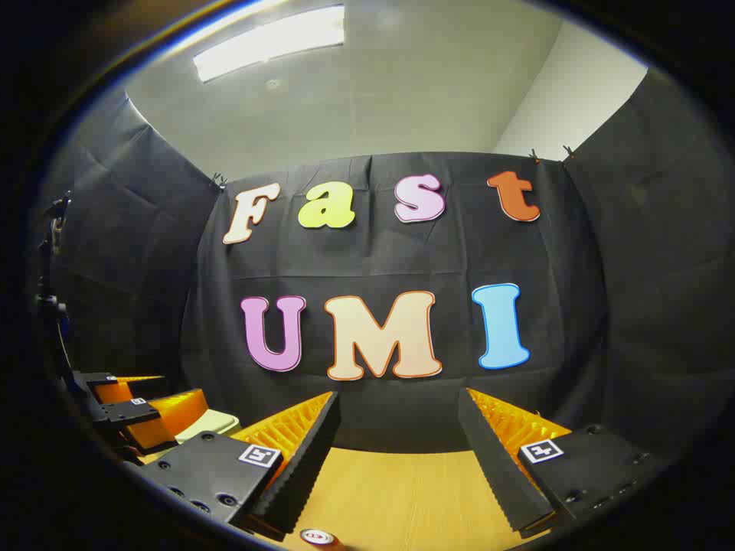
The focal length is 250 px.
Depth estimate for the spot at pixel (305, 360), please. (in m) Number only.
0.764
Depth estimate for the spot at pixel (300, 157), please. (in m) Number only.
2.305
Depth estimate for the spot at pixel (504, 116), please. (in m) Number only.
1.673
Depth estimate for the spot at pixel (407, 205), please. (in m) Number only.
0.916
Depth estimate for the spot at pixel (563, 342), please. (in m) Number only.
0.594
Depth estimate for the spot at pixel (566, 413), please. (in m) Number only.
0.509
